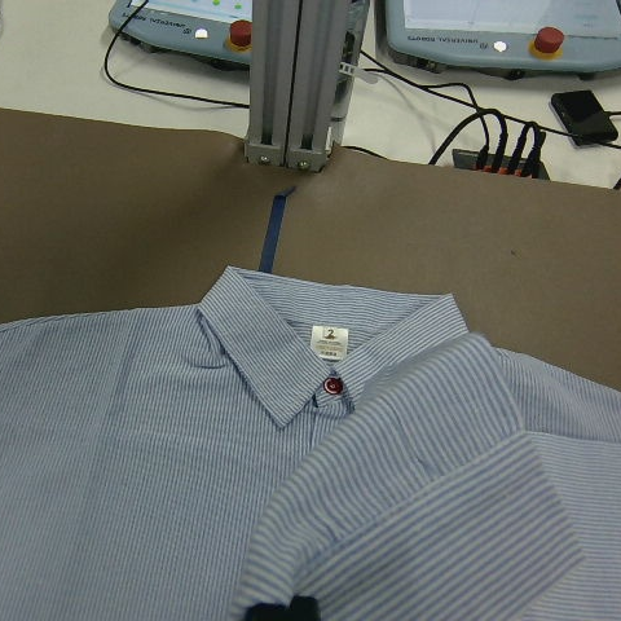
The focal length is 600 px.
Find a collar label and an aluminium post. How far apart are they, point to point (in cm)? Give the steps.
Collar label: at (330, 339), depth ~ 42.5 cm
Aluminium post: at (296, 78), depth ~ 42.1 cm
Difference across the image ~ 18.6 cm
Depth difference = 42.5 - 42.1 = 0.4 cm
Distance = sqrt(difference across the image**2 + depth difference**2) = sqrt(18.6**2 + 0.4**2) = 18.6 cm
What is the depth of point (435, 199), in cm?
48.7
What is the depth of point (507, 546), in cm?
17.1
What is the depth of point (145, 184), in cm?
49.7
